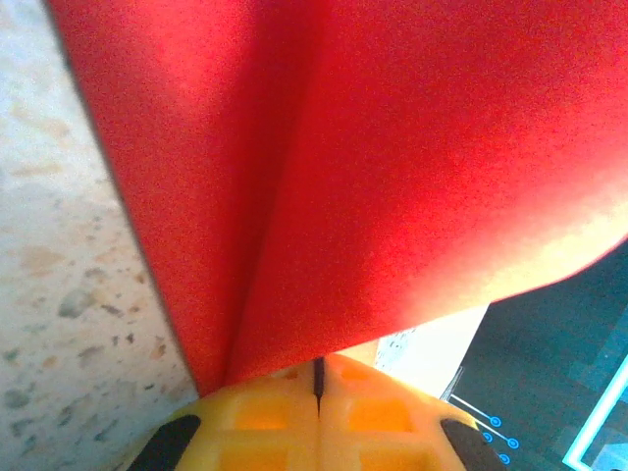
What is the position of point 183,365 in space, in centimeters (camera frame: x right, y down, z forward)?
(-2.1, 2.1, 6.1)

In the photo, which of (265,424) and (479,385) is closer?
(265,424)

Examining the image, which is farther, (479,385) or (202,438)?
(479,385)

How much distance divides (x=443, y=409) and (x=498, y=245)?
29 mm

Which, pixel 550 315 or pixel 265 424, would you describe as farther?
pixel 550 315

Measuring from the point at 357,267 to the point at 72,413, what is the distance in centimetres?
4.3

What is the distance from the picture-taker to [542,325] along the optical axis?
2.060 ft

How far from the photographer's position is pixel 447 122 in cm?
5.3

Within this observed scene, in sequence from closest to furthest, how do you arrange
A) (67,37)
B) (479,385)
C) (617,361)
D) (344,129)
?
1. (67,37)
2. (344,129)
3. (617,361)
4. (479,385)

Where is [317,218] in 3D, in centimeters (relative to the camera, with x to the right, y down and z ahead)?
(0.1, -0.3, 5.8)

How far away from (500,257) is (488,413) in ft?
2.432

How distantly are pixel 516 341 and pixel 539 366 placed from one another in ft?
0.164

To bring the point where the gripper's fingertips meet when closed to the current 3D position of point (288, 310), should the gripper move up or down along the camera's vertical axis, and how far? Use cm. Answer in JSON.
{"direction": "up", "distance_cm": 2.2}

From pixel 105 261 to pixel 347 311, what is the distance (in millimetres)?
36

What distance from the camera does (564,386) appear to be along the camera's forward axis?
0.613 metres

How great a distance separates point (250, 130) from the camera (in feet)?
0.162

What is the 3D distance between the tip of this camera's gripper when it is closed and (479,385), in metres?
0.693

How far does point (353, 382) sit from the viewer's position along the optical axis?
0.075 m

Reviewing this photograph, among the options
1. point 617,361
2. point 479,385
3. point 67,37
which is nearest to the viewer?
point 67,37

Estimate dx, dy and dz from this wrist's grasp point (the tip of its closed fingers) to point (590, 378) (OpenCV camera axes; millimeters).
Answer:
(434, 192, 502)

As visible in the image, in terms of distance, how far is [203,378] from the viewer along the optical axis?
66 mm

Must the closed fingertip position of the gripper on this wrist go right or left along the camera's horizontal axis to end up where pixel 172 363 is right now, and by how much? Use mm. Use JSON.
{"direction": "left", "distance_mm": 23}

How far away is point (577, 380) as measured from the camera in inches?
23.76

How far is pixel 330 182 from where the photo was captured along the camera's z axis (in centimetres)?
5.7

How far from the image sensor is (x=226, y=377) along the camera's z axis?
0.070 meters

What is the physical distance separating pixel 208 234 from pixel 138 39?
24 millimetres

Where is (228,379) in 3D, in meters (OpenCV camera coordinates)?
(-0.016, 0.027, 0.070)
